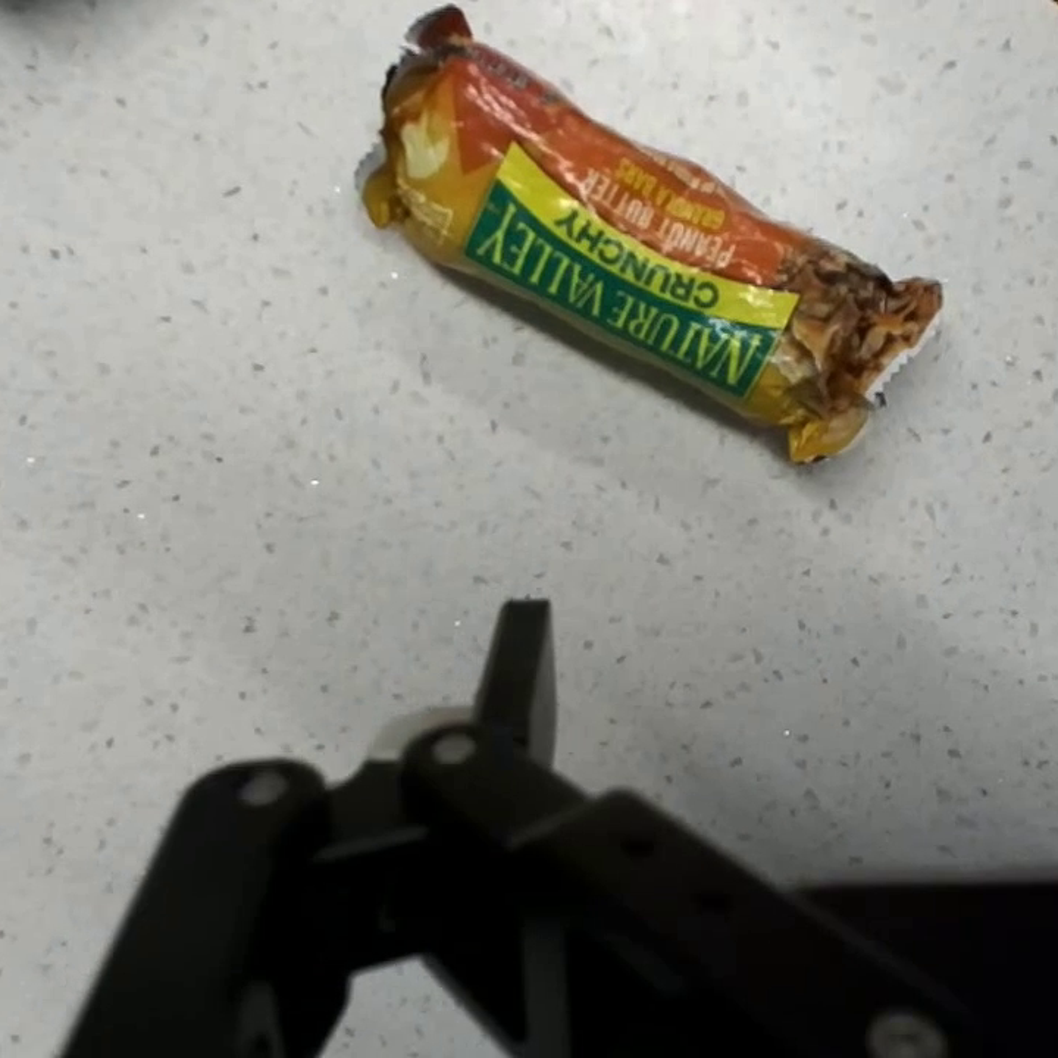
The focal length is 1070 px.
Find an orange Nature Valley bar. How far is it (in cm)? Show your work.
Position in the image: (631, 263)
Endpoints: (381, 98), (886, 387)
Apparent size = √((886 − 381)² + (387 − 98)²) = 582 px
Real size ≈ 11.9 cm
Distance = focal length × real size / apparent size = 1070 × 11.9 / 582 = 21.9 cm
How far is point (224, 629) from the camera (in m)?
0.260
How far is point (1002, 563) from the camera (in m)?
0.257
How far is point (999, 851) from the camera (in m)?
0.270
